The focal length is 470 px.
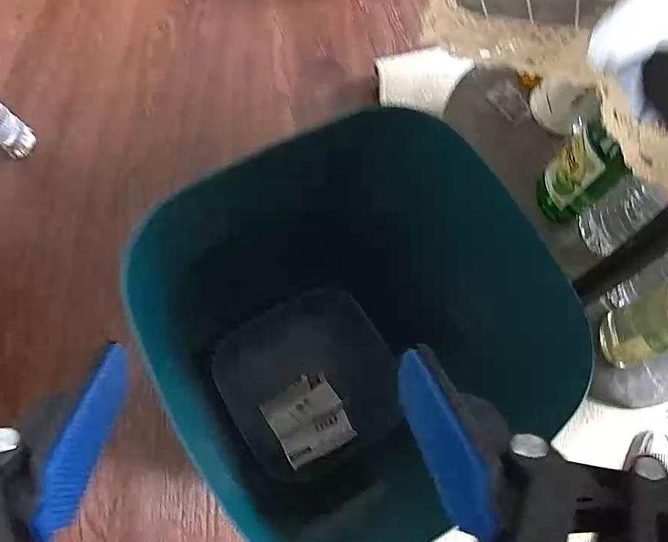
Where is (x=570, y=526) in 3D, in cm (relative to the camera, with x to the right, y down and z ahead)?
(3.8, 4.0, 5.8)

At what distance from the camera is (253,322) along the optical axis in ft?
1.561

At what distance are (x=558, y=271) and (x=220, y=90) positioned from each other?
52.1cm

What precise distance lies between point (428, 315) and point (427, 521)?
216mm

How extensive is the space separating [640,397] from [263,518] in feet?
1.357

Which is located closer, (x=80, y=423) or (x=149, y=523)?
(x=80, y=423)

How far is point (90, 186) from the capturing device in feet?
1.710

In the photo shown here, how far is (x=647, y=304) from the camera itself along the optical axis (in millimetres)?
375

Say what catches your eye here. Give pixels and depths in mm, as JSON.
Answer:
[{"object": "wooden floor", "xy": [112, 43], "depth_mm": 609}, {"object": "teal bin", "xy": [356, 332], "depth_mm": 493}]

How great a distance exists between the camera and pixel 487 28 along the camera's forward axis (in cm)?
26.2

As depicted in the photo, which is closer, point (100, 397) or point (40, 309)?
point (100, 397)

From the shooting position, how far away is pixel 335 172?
0.316 m

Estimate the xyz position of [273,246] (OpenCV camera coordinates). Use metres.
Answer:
(-0.048, -0.019, 0.371)

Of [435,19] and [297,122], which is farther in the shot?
[297,122]

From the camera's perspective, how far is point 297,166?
281mm

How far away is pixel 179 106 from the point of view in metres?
0.585

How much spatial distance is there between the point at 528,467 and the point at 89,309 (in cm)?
50.3

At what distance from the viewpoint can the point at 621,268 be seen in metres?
0.321
